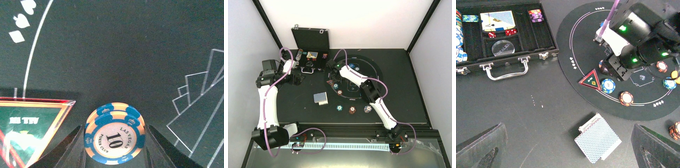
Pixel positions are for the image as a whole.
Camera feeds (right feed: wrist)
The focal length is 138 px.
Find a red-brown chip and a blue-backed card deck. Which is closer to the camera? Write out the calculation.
Red-brown chip: at (626, 98), depth ≈ 39.4 cm
Blue-backed card deck: at (597, 142), depth ≈ 31.6 cm
Depths: 31.6 < 39.4
Closer: blue-backed card deck
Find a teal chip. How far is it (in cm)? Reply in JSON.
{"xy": [608, 85], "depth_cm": 39.6}
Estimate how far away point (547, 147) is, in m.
0.324
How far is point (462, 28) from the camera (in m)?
0.384
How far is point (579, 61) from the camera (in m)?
0.430
